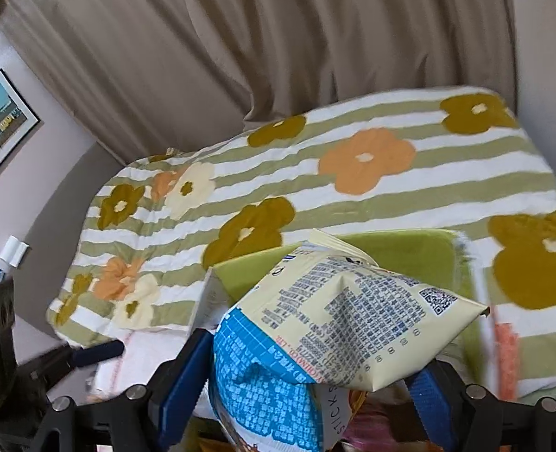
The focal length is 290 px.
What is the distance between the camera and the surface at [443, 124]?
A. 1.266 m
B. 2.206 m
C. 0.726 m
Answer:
C
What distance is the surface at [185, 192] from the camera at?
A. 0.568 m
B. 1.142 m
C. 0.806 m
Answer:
B
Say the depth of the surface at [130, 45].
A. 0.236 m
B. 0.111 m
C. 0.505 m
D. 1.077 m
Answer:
D
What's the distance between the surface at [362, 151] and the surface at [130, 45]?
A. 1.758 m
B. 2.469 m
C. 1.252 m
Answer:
C
